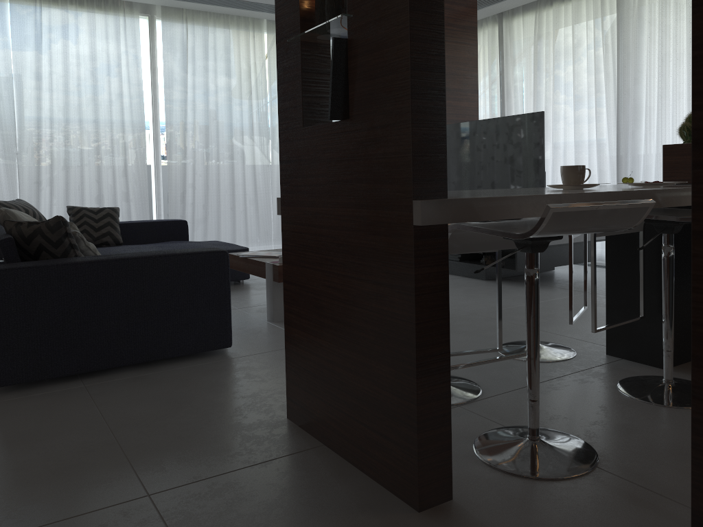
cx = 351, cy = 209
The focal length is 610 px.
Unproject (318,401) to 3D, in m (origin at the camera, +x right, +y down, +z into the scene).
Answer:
(-0.10, 0.60, 1.88)

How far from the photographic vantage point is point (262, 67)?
647 centimetres

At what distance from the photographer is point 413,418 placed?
147 centimetres

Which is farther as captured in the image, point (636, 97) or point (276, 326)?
point (636, 97)

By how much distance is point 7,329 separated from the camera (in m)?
2.39

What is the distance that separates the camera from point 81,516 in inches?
58.8

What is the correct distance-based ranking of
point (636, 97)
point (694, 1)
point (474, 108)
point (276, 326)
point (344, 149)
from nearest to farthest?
point (694, 1)
point (344, 149)
point (276, 326)
point (636, 97)
point (474, 108)

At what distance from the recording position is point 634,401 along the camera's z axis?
216cm

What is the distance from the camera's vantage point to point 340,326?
5.75ft

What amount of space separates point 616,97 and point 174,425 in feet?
15.8

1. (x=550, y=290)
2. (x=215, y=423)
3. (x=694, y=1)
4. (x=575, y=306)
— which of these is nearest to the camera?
(x=694, y=1)

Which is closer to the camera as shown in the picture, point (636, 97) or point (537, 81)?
point (636, 97)

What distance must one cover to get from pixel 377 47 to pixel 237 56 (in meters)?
5.10

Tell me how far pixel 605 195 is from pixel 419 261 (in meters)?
0.69

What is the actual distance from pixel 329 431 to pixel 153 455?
1.75 ft

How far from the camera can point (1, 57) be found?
5256mm

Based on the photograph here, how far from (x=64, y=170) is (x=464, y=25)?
3.94 metres

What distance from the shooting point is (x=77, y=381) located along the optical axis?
2540 millimetres

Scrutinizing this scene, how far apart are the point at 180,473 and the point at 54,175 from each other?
14.8 ft

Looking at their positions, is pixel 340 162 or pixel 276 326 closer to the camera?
pixel 340 162

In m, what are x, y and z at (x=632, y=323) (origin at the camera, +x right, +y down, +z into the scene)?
(1.21, 0.49, 2.62)

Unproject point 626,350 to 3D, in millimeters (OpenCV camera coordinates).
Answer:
(1201, 616, 2649)

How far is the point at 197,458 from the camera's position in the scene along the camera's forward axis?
5.88ft
